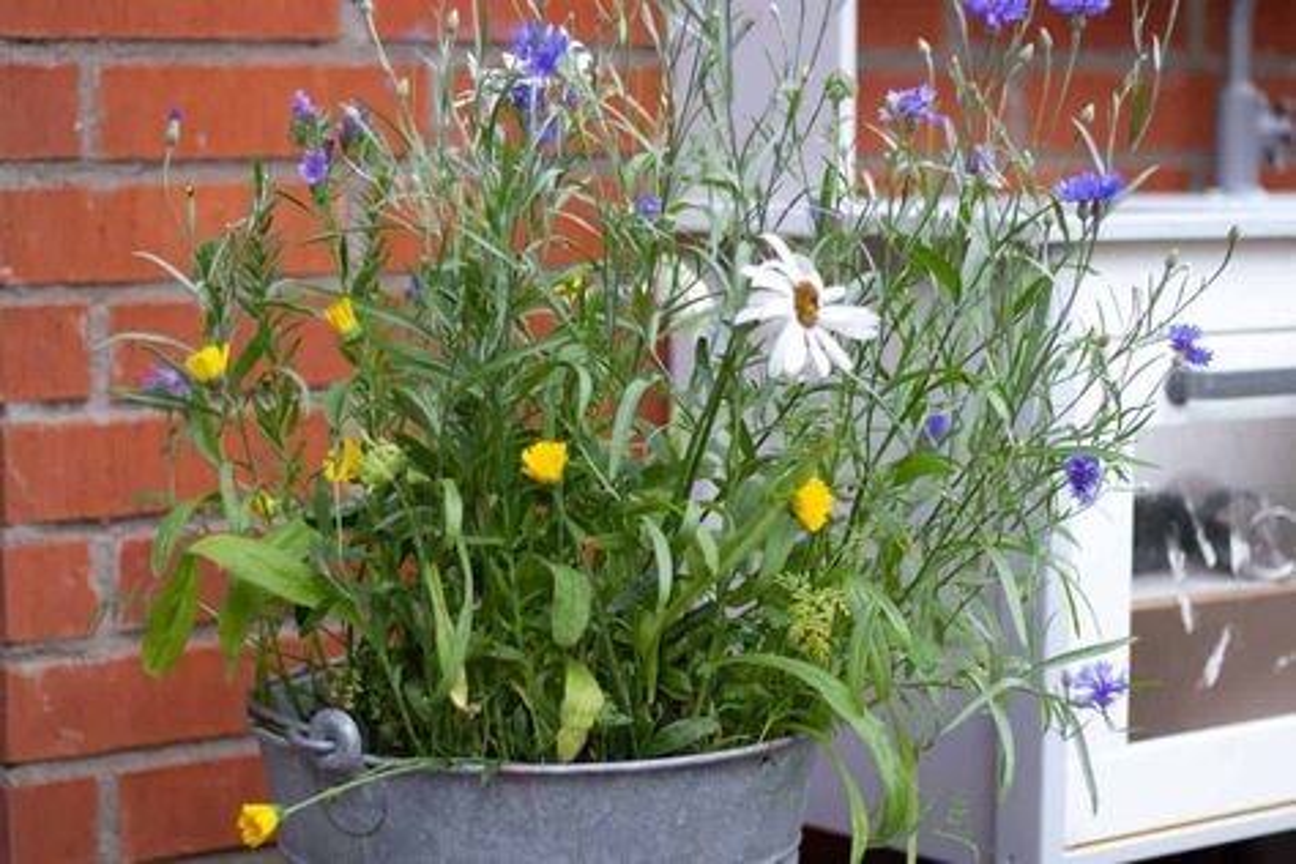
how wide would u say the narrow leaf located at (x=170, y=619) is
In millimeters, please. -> It measures about 24 millimeters.
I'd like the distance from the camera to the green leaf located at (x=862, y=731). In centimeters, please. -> The green leaf located at (x=862, y=731) sits about 180.6 centimeters away.
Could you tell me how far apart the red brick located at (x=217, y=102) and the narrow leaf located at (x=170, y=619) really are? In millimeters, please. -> About 492 millimeters apart.
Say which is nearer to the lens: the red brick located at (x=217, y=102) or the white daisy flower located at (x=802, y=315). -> The white daisy flower sits closer.
